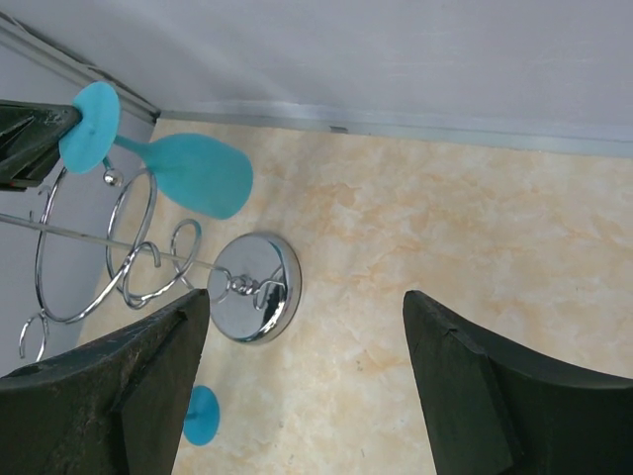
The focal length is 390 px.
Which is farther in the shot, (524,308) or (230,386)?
(230,386)

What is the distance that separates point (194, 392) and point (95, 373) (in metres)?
0.51

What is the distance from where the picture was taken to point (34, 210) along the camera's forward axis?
667mm

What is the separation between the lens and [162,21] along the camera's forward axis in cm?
44.7

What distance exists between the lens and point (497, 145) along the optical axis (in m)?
0.39

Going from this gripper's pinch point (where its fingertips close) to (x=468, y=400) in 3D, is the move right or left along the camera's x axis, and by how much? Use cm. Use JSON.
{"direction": "right", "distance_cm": 3.9}

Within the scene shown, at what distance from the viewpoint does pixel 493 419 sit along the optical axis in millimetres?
76

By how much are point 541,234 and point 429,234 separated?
0.10 m

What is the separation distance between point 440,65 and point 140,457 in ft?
1.22

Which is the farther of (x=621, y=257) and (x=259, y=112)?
(x=259, y=112)

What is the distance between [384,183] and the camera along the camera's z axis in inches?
17.80

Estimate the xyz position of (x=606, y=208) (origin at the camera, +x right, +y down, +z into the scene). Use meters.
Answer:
(0.252, -0.028, 0.333)

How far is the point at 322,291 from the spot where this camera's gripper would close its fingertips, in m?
0.32

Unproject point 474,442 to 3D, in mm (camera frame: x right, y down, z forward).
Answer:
(35, 45, 85)

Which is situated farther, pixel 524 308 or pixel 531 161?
pixel 531 161

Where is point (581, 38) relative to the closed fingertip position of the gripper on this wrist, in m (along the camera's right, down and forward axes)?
(0.188, -0.161, 0.117)

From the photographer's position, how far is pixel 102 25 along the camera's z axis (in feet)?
1.67

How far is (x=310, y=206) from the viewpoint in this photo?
0.50 meters

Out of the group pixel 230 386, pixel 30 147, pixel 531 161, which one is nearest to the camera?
pixel 30 147

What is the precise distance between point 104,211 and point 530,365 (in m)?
0.83

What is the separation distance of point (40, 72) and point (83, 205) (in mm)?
231

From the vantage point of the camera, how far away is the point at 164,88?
0.67 meters

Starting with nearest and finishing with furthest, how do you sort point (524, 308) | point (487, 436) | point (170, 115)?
point (487, 436), point (524, 308), point (170, 115)

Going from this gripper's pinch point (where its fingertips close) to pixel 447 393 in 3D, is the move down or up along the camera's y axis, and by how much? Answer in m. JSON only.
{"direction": "down", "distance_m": 0.020}

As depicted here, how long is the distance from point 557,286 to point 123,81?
756 millimetres

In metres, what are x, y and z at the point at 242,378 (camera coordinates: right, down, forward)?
(-0.094, 0.176, 0.495)

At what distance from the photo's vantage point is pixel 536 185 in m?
0.37
